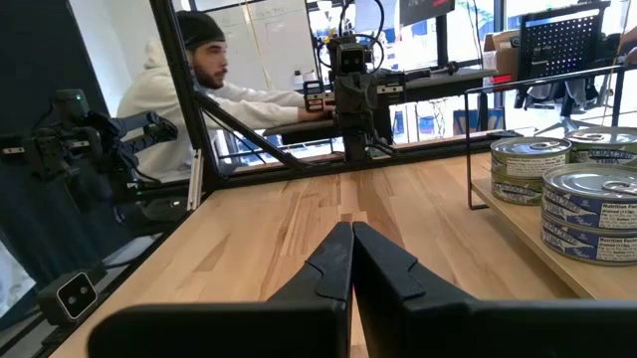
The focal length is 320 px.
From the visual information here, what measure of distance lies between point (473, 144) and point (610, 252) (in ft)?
1.689

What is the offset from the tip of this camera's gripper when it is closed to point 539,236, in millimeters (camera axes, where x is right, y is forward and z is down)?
(209, 220, 39)

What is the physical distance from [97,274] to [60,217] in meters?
2.081

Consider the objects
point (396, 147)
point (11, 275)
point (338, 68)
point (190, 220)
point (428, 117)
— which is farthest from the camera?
point (428, 117)

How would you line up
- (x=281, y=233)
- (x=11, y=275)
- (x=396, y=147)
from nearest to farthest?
(x=281, y=233), (x=396, y=147), (x=11, y=275)

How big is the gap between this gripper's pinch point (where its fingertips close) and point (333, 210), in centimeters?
47.0

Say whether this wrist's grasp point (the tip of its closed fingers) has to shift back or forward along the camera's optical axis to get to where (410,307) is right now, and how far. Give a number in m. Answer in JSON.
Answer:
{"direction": "back", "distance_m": 0.052}

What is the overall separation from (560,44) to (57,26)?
9.092 ft

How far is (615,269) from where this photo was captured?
0.270 metres

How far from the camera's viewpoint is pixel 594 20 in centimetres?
133.8

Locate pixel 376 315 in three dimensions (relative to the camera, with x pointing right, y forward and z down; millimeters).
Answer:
(12, 76, 32)

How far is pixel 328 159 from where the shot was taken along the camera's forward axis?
0.812m

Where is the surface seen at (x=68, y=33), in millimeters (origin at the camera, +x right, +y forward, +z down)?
(-1649, 2059, -939)

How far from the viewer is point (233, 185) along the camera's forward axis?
79.2cm

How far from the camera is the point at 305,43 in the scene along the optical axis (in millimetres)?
2741

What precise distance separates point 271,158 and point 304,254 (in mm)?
468

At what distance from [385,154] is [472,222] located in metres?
0.338

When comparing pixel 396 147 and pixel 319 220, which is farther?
pixel 396 147

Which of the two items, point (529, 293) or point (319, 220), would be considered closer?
point (529, 293)

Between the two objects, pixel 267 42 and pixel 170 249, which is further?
pixel 267 42

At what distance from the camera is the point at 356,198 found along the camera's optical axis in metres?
0.610

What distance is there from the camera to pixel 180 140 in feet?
2.885

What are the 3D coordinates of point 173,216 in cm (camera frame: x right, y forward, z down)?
(-32.9, 70.1, 7.9)

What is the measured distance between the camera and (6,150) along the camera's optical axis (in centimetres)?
54.4

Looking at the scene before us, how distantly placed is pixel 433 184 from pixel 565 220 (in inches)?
12.99

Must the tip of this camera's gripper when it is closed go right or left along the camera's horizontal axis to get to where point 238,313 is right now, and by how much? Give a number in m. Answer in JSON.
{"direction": "left", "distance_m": 0.020}

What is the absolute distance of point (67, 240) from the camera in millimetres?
2079
